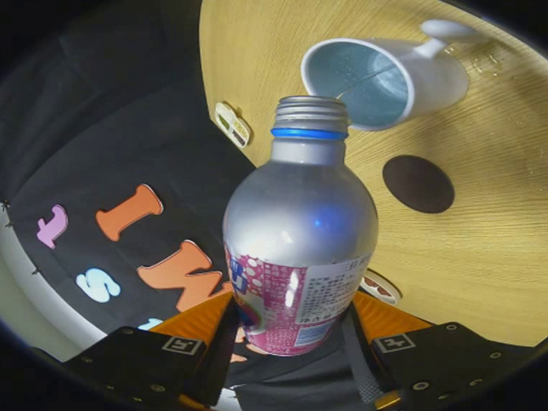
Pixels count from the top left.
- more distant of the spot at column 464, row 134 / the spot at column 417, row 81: the spot at column 464, row 134
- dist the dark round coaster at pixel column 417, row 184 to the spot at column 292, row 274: 20.5 cm
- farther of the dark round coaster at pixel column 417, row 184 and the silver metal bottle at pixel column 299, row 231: the dark round coaster
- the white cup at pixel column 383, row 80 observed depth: 13.7 cm
